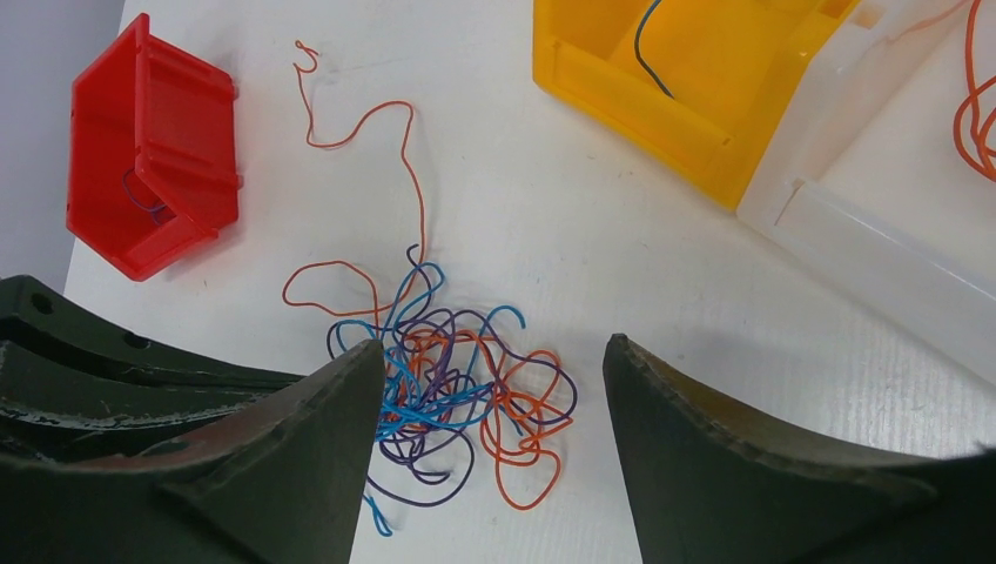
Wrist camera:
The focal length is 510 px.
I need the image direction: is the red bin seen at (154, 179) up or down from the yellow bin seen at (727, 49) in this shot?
Down
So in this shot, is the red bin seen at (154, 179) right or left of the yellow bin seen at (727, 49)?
Left
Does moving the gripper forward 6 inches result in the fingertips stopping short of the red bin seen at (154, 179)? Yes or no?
Yes
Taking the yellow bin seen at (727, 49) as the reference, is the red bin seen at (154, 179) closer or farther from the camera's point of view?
Farther
